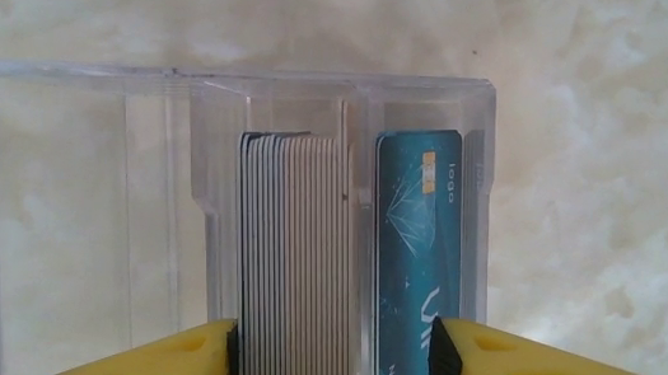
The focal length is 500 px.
Question: Looking at this frame, should the TCP go left to align with the blue VIP card?
Answer: no

Question: If we only count the gripper's forward direction, how far is the blue VIP card from the fingertips?
Answer: 2.4 cm

